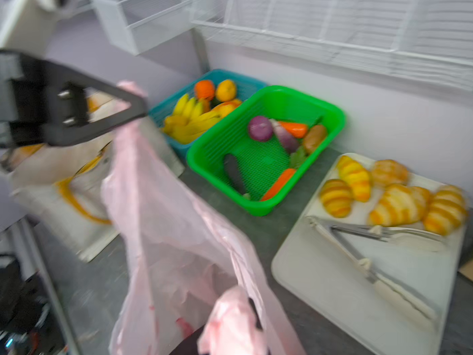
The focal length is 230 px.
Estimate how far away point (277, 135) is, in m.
0.658
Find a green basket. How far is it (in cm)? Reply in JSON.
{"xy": [278, 102], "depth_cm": 69.3}
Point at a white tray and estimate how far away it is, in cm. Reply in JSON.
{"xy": [314, 271], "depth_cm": 43.7}
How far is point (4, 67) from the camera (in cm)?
16.0
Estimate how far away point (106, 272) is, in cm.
51.0
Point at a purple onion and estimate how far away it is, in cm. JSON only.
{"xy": [260, 126], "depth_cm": 64.0}
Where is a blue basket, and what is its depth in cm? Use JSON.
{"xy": [249, 86], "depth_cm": 76.0}
